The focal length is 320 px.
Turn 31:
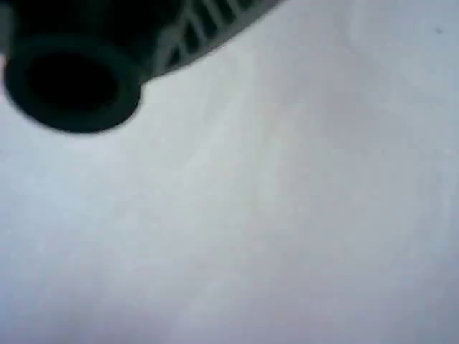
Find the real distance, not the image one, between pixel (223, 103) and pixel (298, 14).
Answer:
Between pixel (223, 103) and pixel (298, 14), the distance is 0.061 m.
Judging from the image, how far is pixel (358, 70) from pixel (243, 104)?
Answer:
A straight line from pixel (358, 70) to pixel (243, 104) would be 0.065 m long.
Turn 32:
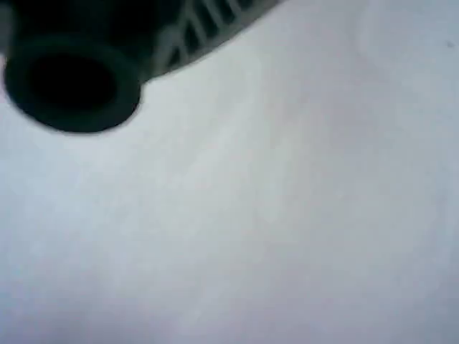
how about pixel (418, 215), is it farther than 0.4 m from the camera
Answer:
nope
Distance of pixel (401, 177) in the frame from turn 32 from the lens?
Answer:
Pixel (401, 177) in the frame from turn 32 lies at roughly 0.204 m from the camera.
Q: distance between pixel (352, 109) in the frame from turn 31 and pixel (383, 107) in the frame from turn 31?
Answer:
Going straight from pixel (352, 109) in the frame from turn 31 to pixel (383, 107) in the frame from turn 31 covers 0.018 m.
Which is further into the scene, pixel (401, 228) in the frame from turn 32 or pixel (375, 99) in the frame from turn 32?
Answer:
Measured from the camera, the farther of pixel (401, 228) in the frame from turn 32 and pixel (375, 99) in the frame from turn 32 is pixel (401, 228) in the frame from turn 32.
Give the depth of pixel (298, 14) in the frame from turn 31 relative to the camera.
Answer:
Pixel (298, 14) in the frame from turn 31 sits 0.171 m from the camera.
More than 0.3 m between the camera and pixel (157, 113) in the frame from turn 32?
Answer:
nope
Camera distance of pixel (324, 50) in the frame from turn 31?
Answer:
The camera sees pixel (324, 50) in the frame from turn 31 at a depth of 0.177 m.
